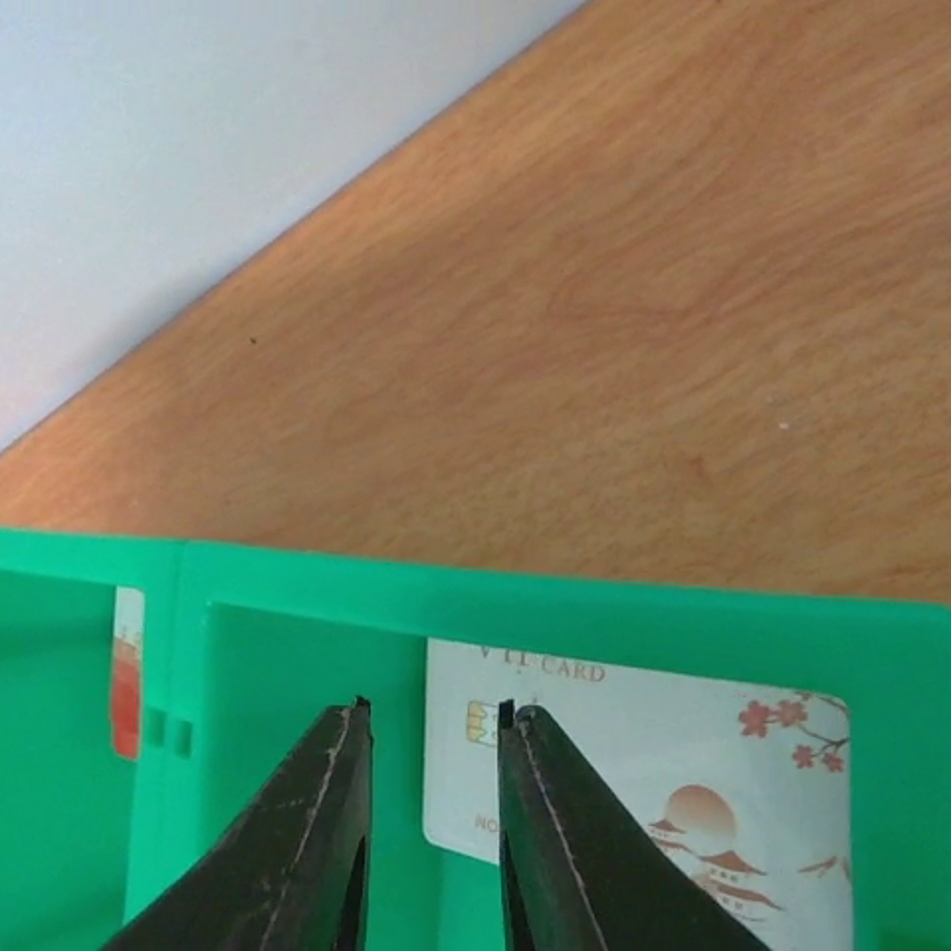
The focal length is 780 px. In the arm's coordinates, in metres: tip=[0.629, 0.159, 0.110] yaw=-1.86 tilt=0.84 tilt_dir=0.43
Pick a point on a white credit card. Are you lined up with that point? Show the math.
White credit card: pixel (732, 771)
Spot straight below the gripper: (647, 686)
Offset right in the image ~ 0.015 m
Offset up in the image ~ -0.014 m
Image right, in the arm's axes = (cos(yaw), sin(yaw)) = (cos(-1.86), sin(-1.86)) = (-0.285, -0.958)
Image up, in the arm's axes = (-sin(yaw), cos(yaw)) = (0.958, -0.285)
Move = offset right * image right + offset up * image up = 0.015 * (-0.285, -0.958) + (-0.014) * (0.958, -0.285) = (-0.018, -0.010) m
New position = tip + move = (0.629, 0.159) + (-0.018, -0.010) = (0.611, 0.149) m
Length of the move = sqrt((-0.018)**2 + (-0.010)**2) = 0.021 m
Lined up (within 0.02 m)? 0.021 >= 0.02, so no
